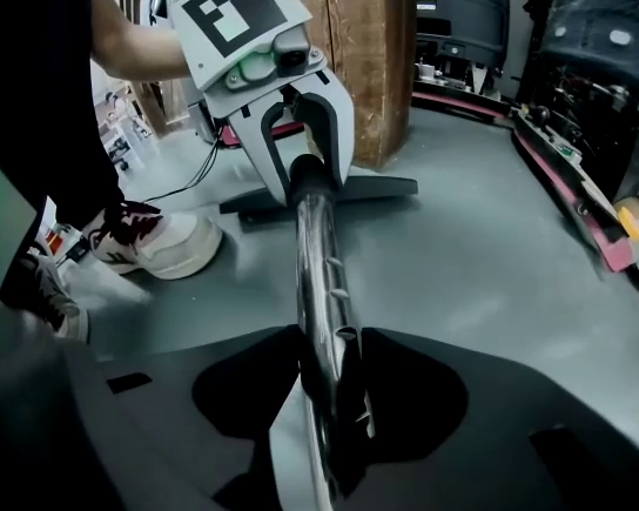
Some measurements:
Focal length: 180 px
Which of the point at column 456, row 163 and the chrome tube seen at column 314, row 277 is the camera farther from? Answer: point at column 456, row 163
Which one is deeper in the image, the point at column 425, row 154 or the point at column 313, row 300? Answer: point at column 425, row 154
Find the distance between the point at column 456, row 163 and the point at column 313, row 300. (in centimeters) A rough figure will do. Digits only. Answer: 39
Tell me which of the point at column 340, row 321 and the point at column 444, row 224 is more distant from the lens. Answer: point at column 444, row 224
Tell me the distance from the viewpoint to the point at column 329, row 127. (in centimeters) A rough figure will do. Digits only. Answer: 14
